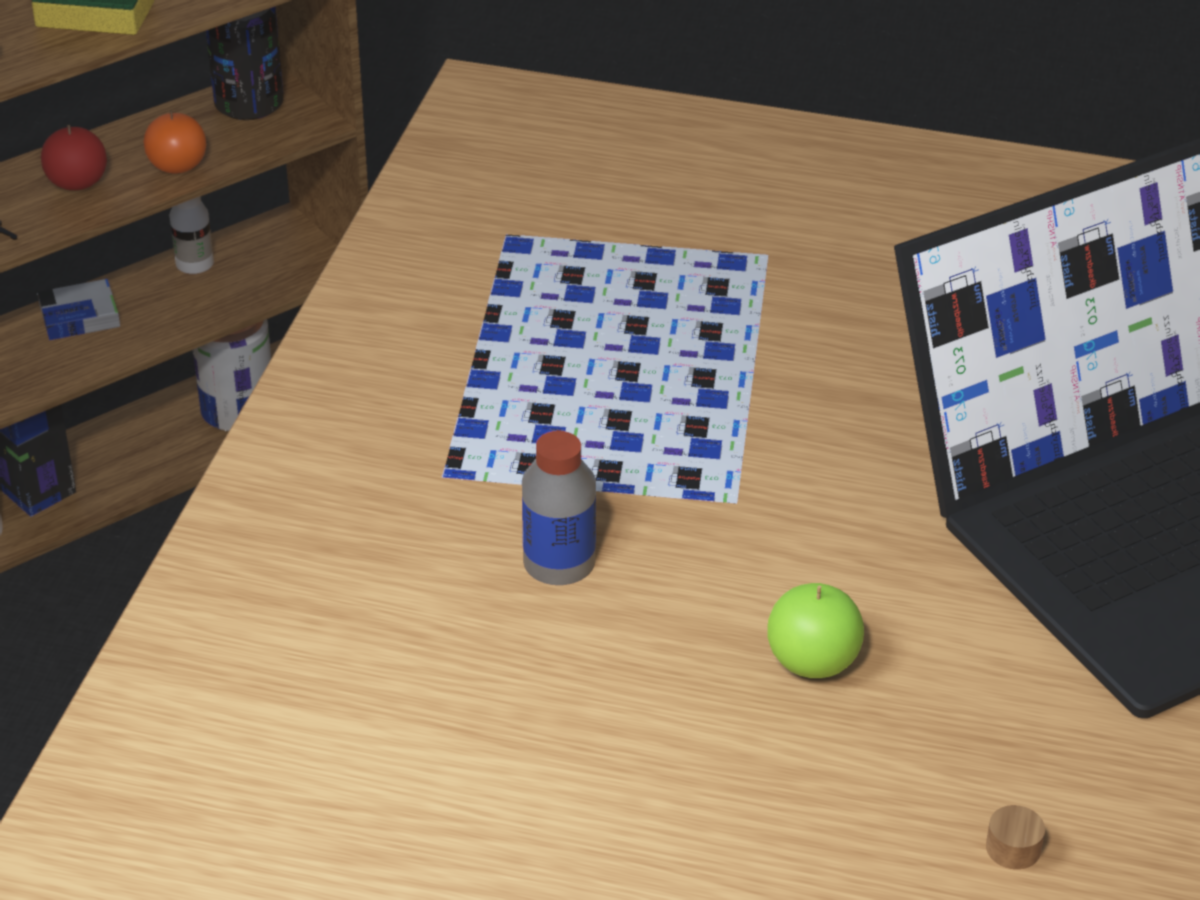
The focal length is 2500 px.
[request] At what distance from the camera does the bottle @ (559, 512) appear?
Options: 3.53m | 1.65m | 7.55m | 0.77m
[reply] 1.65m
[request] What depth does the camera see the cylinder @ (1015, 837) at?
Options: 1.50m | 0.82m | 0.25m | 0.45m
[reply] 1.50m
[request] How far are the bottle @ (559, 512) and point (1007, 808) from each other?
Options: 0.35m | 0.53m | 0.23m | 0.81m
[reply] 0.35m
[request] depth check: point (990, 101) beyond point (436, 313)?
Options: Yes | No
[reply] Yes
[request] What's the camera depth reading for point (1169, 563)?
Options: 0.44m | 1.69m | 0.23m | 0.86m
[reply] 1.69m
[request] Which has the larger depth value, point (261, 508) or point (1007, 808)?
Options: point (1007, 808) | point (261, 508)
[reply] point (261, 508)
